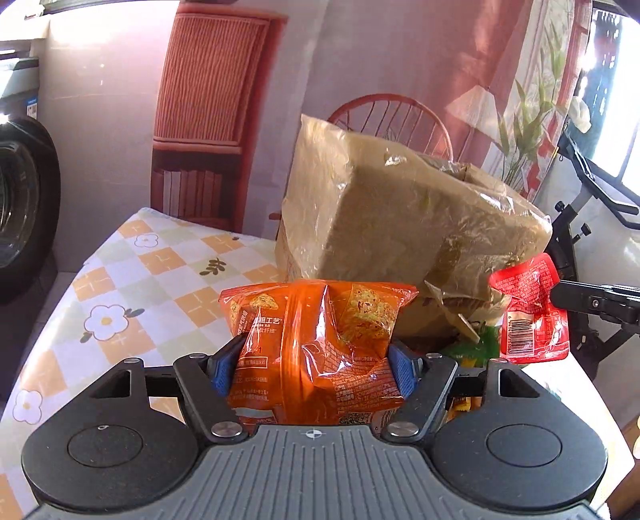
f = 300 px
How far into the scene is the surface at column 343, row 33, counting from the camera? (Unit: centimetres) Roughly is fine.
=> 46 centimetres
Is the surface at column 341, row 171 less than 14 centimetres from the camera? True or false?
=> false
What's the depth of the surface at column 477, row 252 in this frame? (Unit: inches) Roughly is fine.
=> 11 inches
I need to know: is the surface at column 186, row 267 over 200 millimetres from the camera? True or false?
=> true
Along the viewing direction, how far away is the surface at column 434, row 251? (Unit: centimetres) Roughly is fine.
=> 26 centimetres
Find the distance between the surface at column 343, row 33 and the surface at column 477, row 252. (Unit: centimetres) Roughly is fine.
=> 50 centimetres
